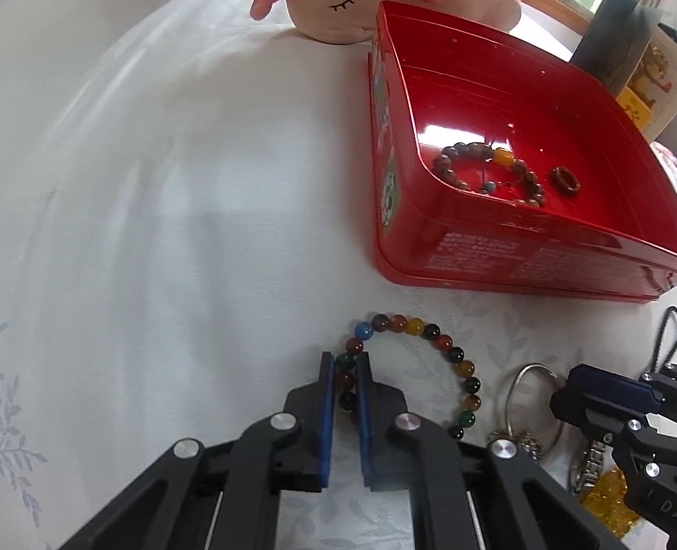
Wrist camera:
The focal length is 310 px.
The depth of the surface at (x=607, y=331) is 146 mm.
The red tin box located at (x=539, y=258) has a depth from the camera of 114 mm.
The distance between the camera and the surface at (x=266, y=333) comes out to 131 mm.
From the look of it, the surface at (x=393, y=398) is 91 mm from the camera.
